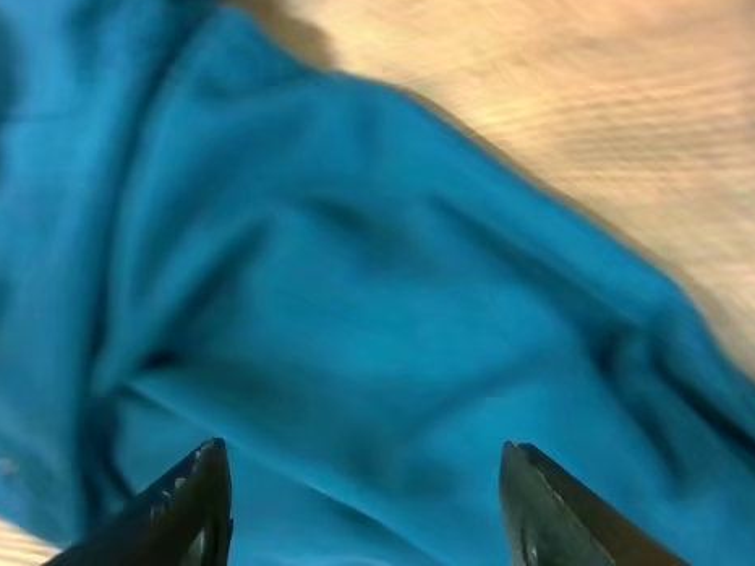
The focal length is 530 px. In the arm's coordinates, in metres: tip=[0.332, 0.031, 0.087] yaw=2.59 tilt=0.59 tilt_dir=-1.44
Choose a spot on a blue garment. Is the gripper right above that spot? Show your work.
Blue garment: at (200, 250)
Going straight down, the gripper lands at: (470, 390)
Error right in the image: about -0.096 m
Error up in the image: about 0.045 m
Image right, in the arm's axes = (cos(yaw), sin(yaw)) = (cos(2.59), sin(2.59)) = (-0.852, 0.524)
Image up, in the arm's axes = (-sin(yaw), cos(yaw)) = (-0.524, -0.852)
Move = error right * image right + error up * image up = -0.096 * (-0.852, 0.524) + 0.045 * (-0.524, -0.852) = (0.058, -0.089) m
Target = tip + move = (0.332, 0.031) + (0.058, -0.089) = (0.390, -0.058) m
Length of the move = sqrt(0.058^2 + (-0.089)^2) = 0.106 m
Lined up (within 0.02 m)? 0.106 >= 0.02, so no
